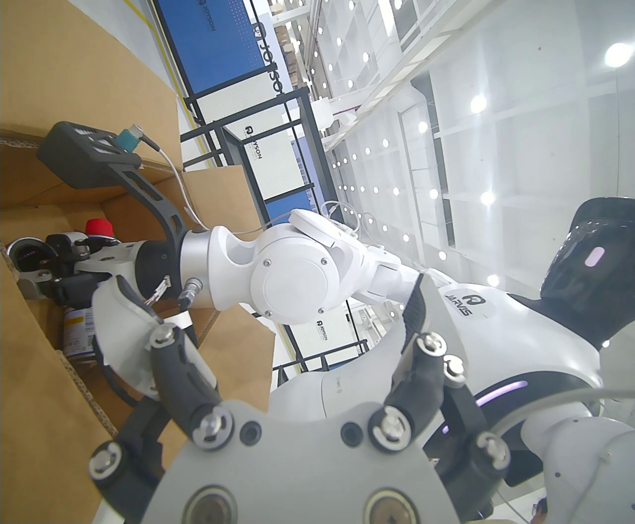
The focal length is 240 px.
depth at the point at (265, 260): 0.19 m
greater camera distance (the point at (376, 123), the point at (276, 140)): The point at (376, 123)
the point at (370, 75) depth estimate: 5.27 m
